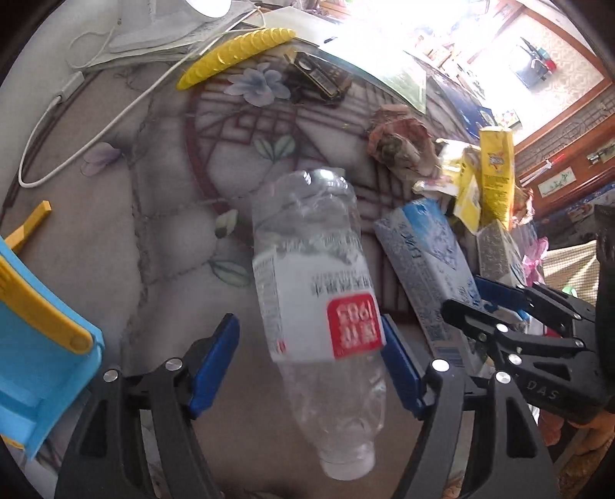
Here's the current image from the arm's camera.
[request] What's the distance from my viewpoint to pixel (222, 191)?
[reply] 0.157 meters
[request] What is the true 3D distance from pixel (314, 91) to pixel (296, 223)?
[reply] 0.211 meters
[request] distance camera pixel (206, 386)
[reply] 0.070 meters
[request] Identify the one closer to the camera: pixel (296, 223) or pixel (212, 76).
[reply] pixel (296, 223)
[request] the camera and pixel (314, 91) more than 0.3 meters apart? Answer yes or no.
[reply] no
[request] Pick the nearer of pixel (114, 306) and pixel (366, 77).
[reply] pixel (114, 306)
